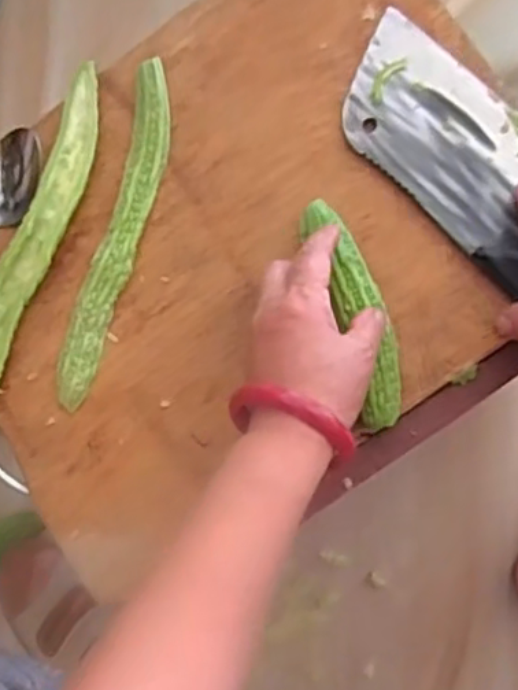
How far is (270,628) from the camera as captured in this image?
0.69 m

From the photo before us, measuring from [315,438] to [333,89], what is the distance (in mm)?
245

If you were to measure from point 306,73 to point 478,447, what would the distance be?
1.182 feet

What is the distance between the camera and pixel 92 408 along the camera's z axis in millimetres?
512

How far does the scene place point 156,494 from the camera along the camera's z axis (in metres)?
0.49

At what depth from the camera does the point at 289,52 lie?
54.5cm

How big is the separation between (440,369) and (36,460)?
265 mm

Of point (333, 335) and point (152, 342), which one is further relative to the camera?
point (152, 342)

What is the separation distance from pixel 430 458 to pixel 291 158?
321mm

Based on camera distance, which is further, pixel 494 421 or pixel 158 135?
pixel 494 421

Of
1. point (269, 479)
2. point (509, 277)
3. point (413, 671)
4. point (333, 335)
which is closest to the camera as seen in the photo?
point (269, 479)

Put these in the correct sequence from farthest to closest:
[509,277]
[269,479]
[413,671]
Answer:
[413,671]
[509,277]
[269,479]

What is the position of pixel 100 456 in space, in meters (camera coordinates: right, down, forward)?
(-0.104, 0.073, 0.506)

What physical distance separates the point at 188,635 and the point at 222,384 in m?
0.21

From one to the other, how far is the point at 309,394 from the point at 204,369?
114 millimetres

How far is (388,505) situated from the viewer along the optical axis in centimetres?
71.4

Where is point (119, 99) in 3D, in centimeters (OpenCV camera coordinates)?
(-9.1, -15.5, 54.3)

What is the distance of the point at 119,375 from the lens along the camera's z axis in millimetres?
516

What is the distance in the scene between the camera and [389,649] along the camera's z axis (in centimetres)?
68.8

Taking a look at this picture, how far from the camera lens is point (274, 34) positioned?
0.55 m

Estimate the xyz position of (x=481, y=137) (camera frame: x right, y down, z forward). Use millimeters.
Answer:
(134, -122, 518)

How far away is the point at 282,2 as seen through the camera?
1.809 ft
